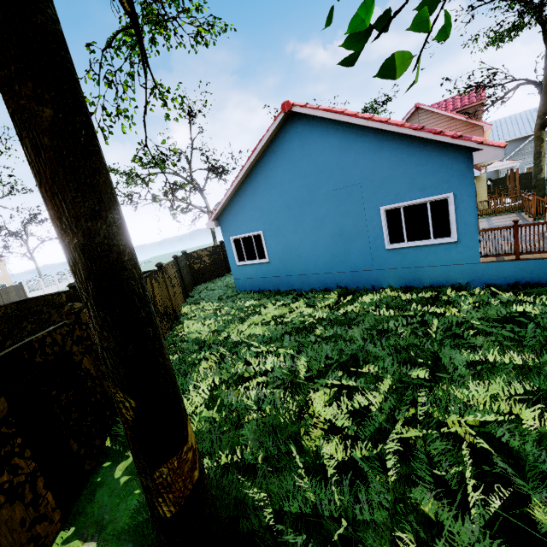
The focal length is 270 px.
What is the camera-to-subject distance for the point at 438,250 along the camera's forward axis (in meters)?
8.34

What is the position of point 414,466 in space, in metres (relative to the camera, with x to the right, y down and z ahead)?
(1.69, 2.30, 3.26)

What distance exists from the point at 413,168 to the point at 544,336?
5266 millimetres

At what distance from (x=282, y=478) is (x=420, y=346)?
12.5 feet

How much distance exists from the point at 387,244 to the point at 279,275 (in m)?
4.74

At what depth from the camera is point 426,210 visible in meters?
8.25

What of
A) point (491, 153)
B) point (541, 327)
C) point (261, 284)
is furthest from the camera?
point (261, 284)

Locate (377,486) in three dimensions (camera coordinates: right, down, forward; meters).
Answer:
(1.16, 2.39, 3.07)

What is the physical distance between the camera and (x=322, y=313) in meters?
8.59

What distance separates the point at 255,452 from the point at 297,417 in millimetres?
885

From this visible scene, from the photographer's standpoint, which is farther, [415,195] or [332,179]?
[332,179]

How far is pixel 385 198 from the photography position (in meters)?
8.77

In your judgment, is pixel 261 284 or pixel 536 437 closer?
pixel 536 437

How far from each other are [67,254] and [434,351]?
19.6ft

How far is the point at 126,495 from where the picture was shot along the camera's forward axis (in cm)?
381

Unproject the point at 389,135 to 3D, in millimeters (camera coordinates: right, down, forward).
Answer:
(3480, -4148, 8219)

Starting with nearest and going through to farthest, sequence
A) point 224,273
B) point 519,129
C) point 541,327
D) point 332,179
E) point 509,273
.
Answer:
1. point 541,327
2. point 509,273
3. point 332,179
4. point 224,273
5. point 519,129

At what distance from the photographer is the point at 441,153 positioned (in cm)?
763

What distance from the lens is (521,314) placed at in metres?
6.18

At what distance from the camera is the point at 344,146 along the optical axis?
29.6ft

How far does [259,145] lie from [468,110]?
19.9 meters

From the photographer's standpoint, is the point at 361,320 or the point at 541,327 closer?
the point at 541,327

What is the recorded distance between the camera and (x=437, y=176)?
309 inches
